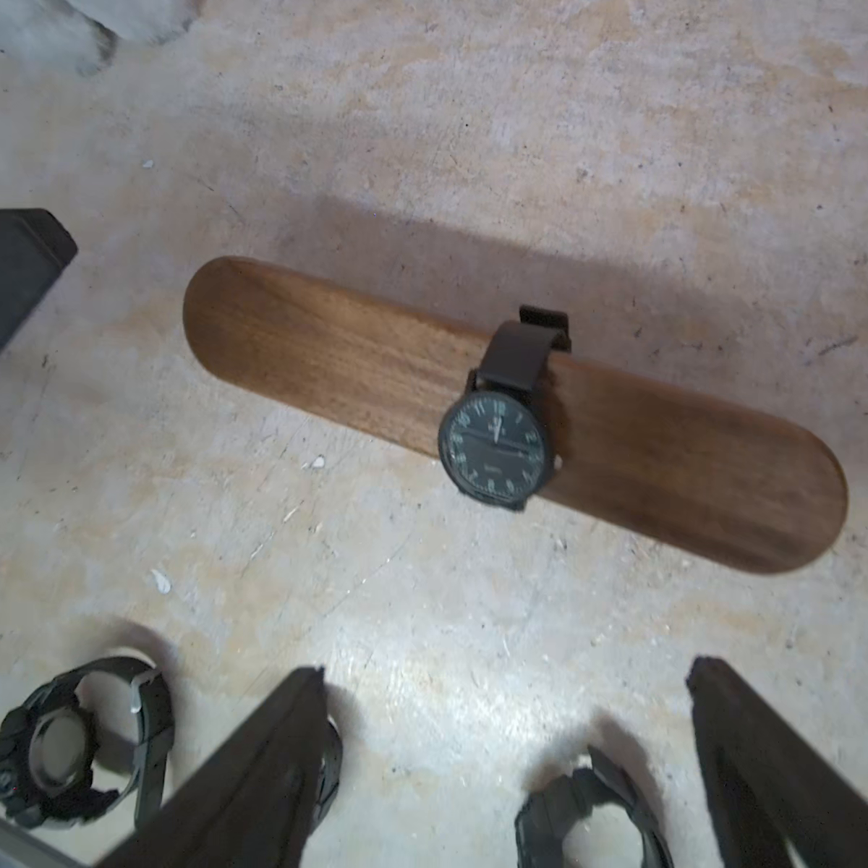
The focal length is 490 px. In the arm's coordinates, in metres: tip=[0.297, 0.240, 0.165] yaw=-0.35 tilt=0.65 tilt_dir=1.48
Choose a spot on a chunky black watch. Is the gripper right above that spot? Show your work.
Chunky black watch: pixel (495, 435)
Where the gripper would land: (561, 586)
Error right in the picture ≈ -0.015 m
Error up in the picture ≈ 0.058 m
Picture right, in the arm's axes = (cos(yaw), sin(yaw)) = (cos(-0.35), sin(-0.35)) = (0.939, -0.343)
Picture up, in the arm's axes = (-sin(yaw), cos(yaw)) = (0.343, 0.939)
Move = error right × picture right + error up × picture up = -0.015 × (0.939, -0.343) + 0.058 × (0.343, 0.939) = (0.006, 0.060) m
New position = tip + move = (0.297, 0.240) + (0.006, 0.060) = (0.303, 0.300) m
Distance to move = √(0.006² + 0.060²) = 0.060 m
Lined up (within 0.02 m)? 0.060 ≥ 0.02, so no
